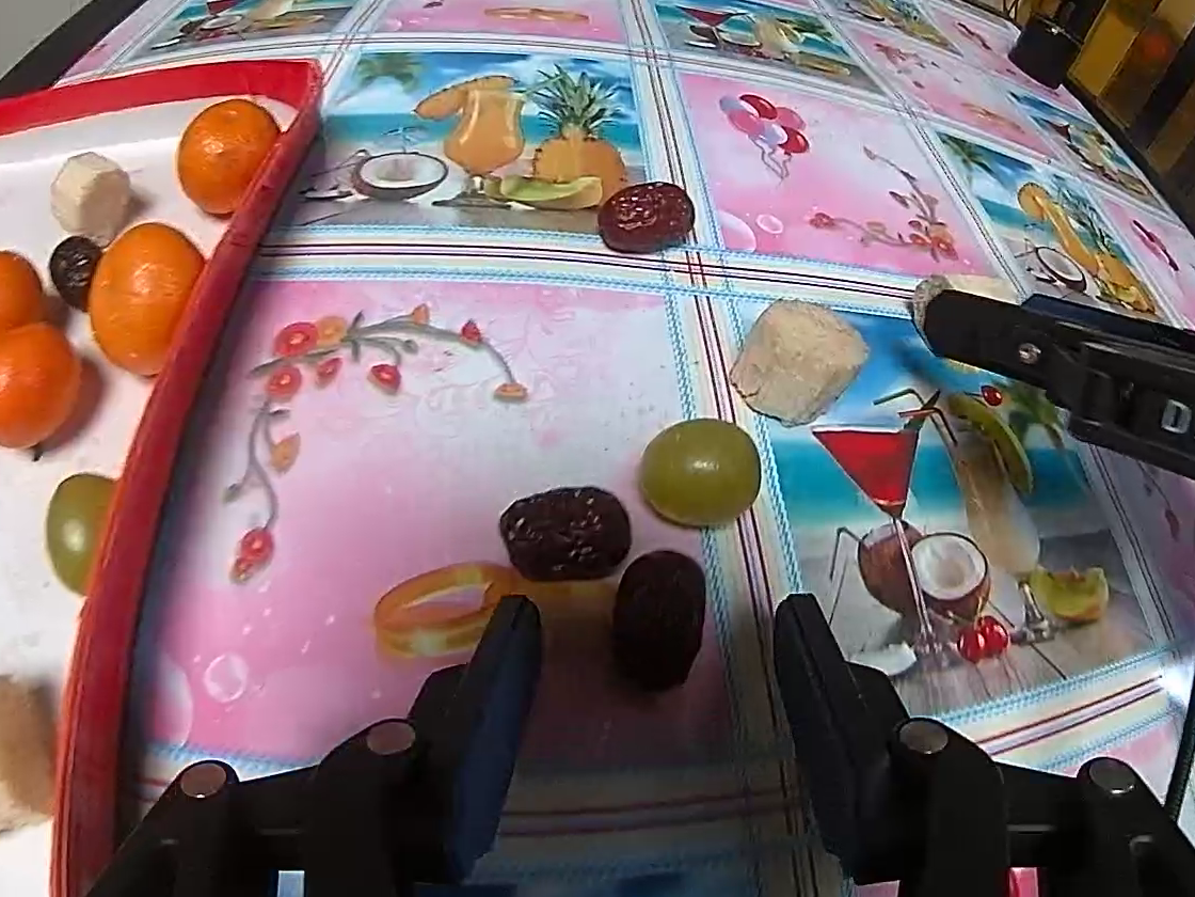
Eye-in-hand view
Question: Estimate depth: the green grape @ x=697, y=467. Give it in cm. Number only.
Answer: 13.7

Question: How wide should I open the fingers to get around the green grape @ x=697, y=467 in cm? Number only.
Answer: 2.6

